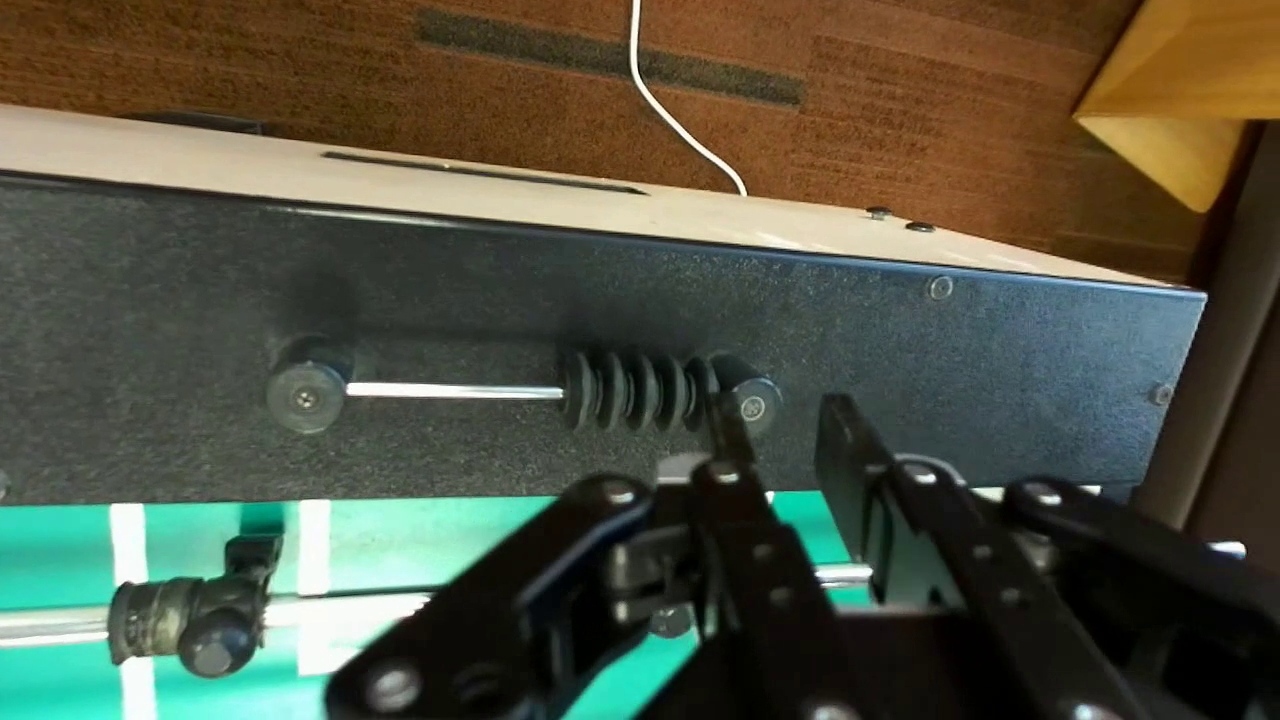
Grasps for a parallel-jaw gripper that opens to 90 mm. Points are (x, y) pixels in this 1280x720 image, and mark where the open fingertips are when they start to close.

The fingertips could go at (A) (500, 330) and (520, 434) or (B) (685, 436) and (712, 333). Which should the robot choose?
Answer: A

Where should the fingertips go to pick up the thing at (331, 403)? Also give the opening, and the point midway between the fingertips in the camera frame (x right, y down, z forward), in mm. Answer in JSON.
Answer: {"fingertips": [[502, 411], [507, 349]], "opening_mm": 26, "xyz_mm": [-55, 7, 285]}

